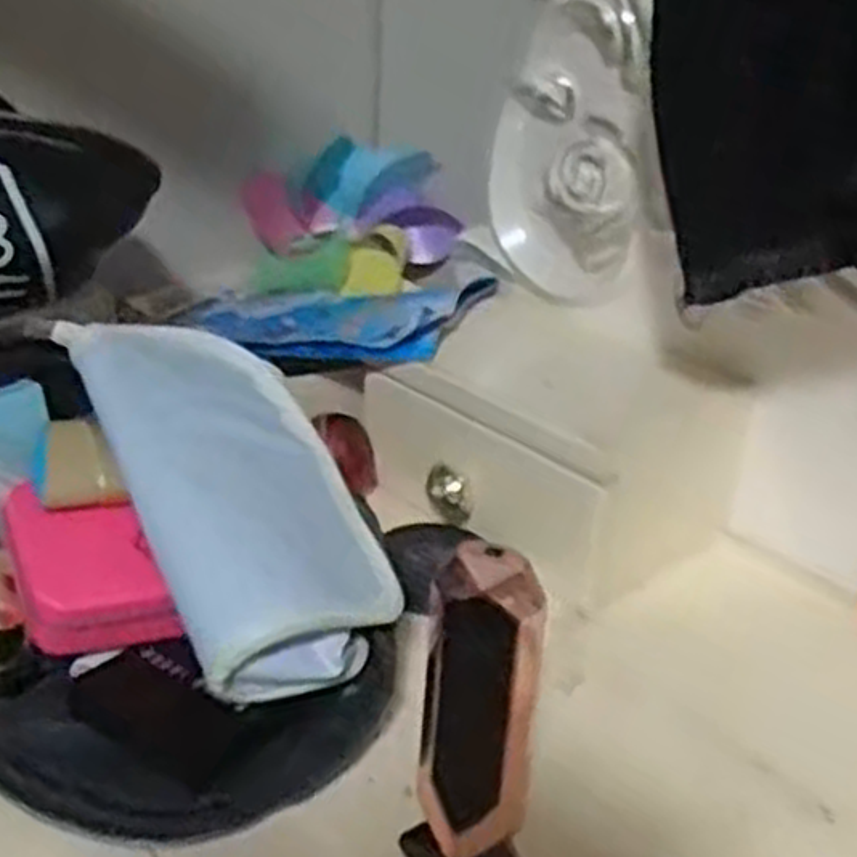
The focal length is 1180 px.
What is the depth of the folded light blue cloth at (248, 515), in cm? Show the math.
Edges: (164, 325), (325, 687)
True size ≈ 18.6 cm
Size in pixels = √((325 - 164)² + (687 - 325)²) = 396 px
Depth = focal length · true size / size in pixels = 1180 · 18.6 / 396 = 55.4 cm
